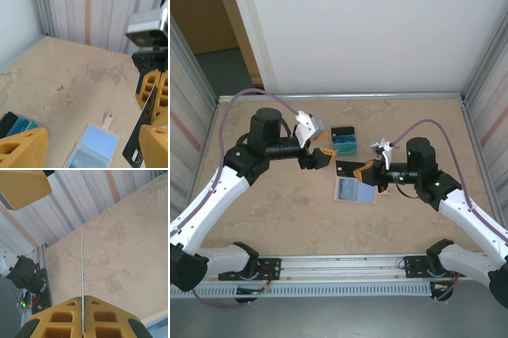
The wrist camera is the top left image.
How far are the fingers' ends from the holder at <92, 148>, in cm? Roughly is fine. 33 cm.
